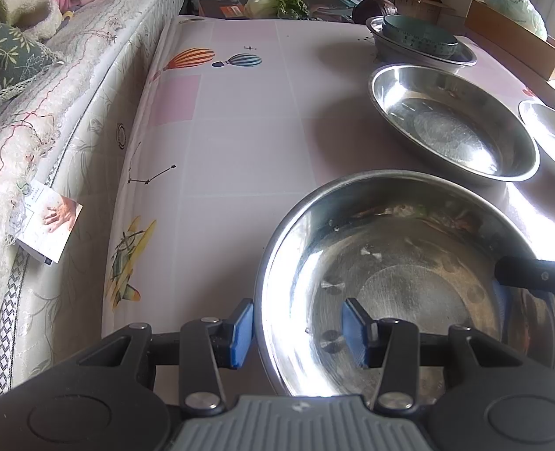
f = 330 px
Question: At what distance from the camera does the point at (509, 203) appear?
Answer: 25.7 centimeters or so.

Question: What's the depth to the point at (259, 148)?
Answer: It's 27.8 centimeters away.

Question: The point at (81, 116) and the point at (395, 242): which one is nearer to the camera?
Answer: Going with the point at (395, 242).

